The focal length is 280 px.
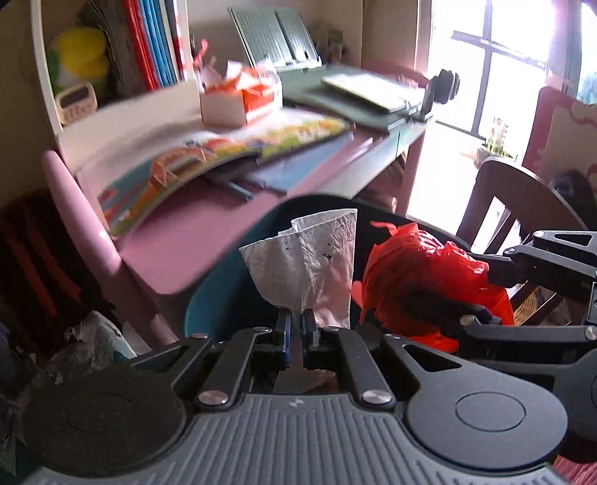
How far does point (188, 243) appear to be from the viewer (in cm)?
24.4

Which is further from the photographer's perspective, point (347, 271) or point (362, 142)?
point (362, 142)

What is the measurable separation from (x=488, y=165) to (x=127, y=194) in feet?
1.74

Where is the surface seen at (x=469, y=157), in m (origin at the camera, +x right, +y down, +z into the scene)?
(1.710, -0.881, 2.235)

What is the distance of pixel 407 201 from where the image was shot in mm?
1261

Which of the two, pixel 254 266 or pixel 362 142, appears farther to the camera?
pixel 362 142

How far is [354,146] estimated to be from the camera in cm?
40.3

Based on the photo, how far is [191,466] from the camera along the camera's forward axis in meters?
0.04

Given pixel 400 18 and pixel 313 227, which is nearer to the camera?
pixel 313 227

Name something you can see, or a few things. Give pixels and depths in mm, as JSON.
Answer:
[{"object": "crumpled white paper napkin", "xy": [313, 257], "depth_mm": 149}, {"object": "flat white book", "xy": [366, 91], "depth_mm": 527}, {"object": "long pink desk", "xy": [194, 231], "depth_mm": 255}, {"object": "teal rounded bin", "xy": [212, 298], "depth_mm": 214}]

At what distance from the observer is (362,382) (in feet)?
0.21

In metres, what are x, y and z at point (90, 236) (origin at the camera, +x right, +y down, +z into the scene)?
(-0.180, -0.010, 0.199)

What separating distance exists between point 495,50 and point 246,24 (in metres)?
2.40

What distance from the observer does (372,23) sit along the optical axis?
2.769ft

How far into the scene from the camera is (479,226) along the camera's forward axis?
440mm

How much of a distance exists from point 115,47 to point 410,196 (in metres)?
1.27

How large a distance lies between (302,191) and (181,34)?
1.402 ft

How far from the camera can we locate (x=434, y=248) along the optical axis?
144 millimetres
